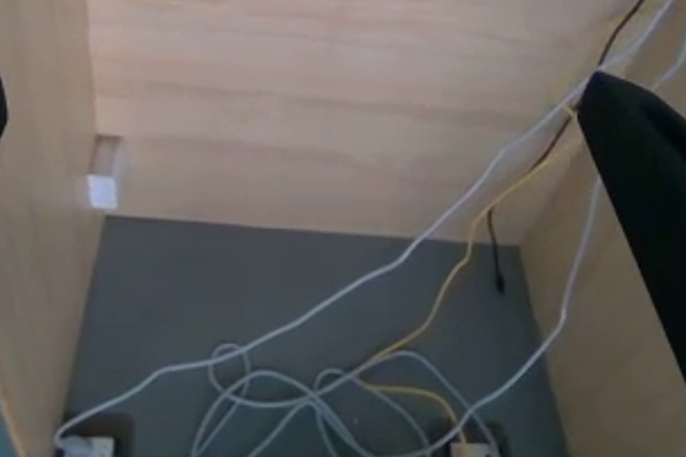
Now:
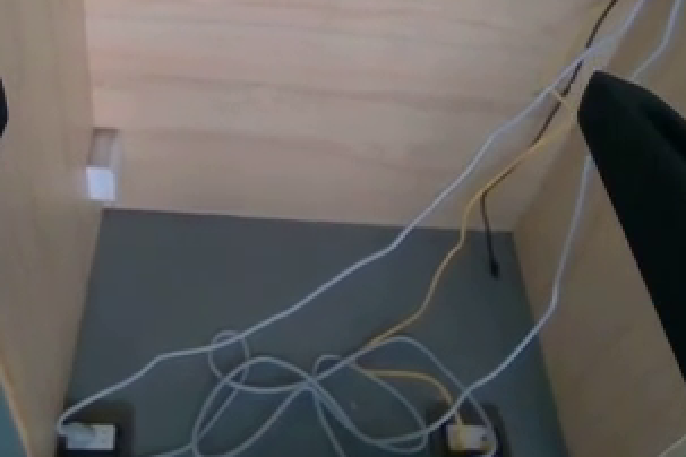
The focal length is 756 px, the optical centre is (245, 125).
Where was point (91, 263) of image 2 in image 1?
[92, 272]
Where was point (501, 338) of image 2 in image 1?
[507, 354]
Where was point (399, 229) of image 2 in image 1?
[407, 242]
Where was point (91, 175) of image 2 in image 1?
[93, 182]
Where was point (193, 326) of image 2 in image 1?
[195, 338]
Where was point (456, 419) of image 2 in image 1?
[460, 437]
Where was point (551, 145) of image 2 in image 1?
[561, 159]
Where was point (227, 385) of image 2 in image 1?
[227, 399]
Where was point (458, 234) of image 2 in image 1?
[465, 247]
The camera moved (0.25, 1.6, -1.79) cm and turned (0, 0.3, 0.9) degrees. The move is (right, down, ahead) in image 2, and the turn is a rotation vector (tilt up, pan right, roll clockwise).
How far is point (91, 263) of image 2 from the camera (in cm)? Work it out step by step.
Match in image 1: (92, 272)
Lens distortion: small
With the camera's turn undone = (92, 272) rotated by (0, -0.3, -0.9) degrees = (90, 275)
Parallax in y = 275 - 263 = 12 px
Pixels from centre = 275 - 125 = 150 px
Depth = (focal length * move down - pixels from centre * move ahead) / parallax = (756 * 1.6 - 150 * (-1.79)) / 12 = (1209.6 - (-268.5)) / 12 = 1478.1 / 12 = 123.2 cm
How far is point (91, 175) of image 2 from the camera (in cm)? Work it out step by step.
Match in image 1: (93, 182)
Lens distortion: small
With the camera's turn undone = (93, 182) rotated by (0, -0.3, -0.9) degrees = (90, 184)
Parallax in y = 184 - 175 = 9 px, too small to triangulate
Depth ≈ 112.5 cm
